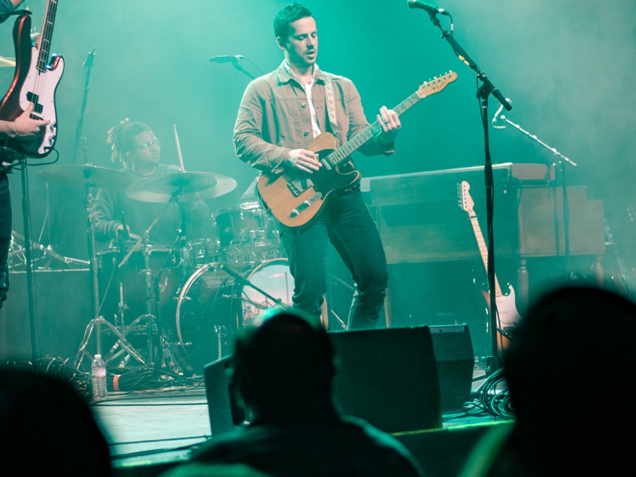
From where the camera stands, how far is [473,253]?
332 inches

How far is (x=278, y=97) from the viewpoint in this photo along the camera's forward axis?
6.45m

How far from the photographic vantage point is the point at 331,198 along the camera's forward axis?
611 cm

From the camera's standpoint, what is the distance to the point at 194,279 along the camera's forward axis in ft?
26.8

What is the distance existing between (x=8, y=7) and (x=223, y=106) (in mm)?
6823

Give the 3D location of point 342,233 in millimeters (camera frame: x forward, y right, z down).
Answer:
(6067, 141, -27)

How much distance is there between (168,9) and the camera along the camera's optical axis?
1114 cm

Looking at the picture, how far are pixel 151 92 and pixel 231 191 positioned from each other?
268 centimetres

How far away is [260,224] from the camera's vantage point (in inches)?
344

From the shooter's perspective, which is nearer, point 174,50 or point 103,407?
point 103,407

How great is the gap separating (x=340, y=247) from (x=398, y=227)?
114 inches

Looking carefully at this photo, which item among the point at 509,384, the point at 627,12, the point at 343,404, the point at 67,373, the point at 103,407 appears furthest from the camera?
the point at 627,12

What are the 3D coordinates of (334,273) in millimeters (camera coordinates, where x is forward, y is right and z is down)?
(9349, 142, 311)

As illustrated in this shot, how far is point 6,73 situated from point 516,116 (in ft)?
16.4

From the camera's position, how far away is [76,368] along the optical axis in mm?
7977

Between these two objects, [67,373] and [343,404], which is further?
[67,373]

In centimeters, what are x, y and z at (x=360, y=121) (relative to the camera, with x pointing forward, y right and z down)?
(648, 26, -72)

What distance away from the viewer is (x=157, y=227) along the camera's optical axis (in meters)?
8.70

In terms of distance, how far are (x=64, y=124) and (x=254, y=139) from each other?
471 cm

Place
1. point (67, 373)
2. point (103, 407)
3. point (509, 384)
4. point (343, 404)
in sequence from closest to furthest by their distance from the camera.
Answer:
1. point (509, 384)
2. point (343, 404)
3. point (103, 407)
4. point (67, 373)

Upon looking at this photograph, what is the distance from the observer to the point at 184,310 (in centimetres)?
823

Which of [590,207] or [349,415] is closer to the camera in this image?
[349,415]

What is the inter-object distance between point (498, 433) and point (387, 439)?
0.75 m
